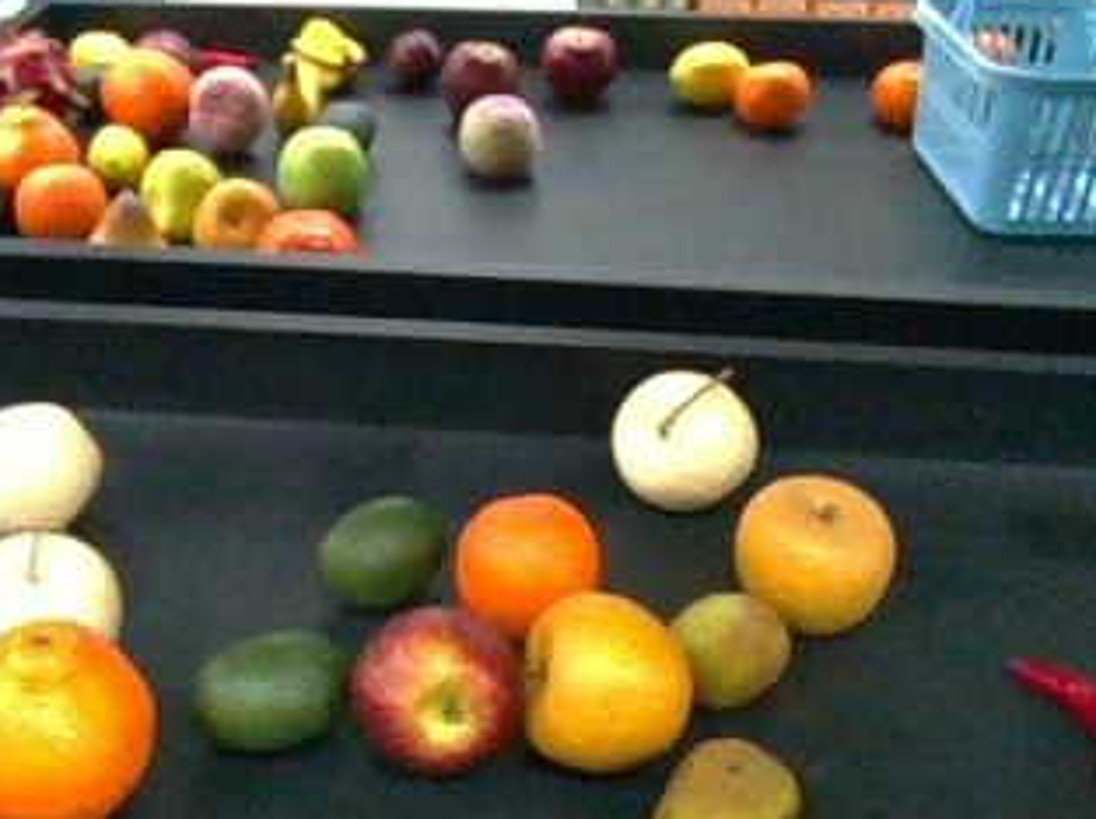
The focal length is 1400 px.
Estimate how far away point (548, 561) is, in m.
0.749
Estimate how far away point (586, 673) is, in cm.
66.5
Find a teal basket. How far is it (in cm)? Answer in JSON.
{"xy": [1052, 141], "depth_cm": 131.2}
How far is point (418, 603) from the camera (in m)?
0.809
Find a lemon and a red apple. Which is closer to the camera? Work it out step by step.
Lemon: at (709, 71), depth ~ 169.6 cm
Red apple: at (435, 673), depth ~ 66.3 cm
Depths: 66.3 < 169.6
Closer: red apple
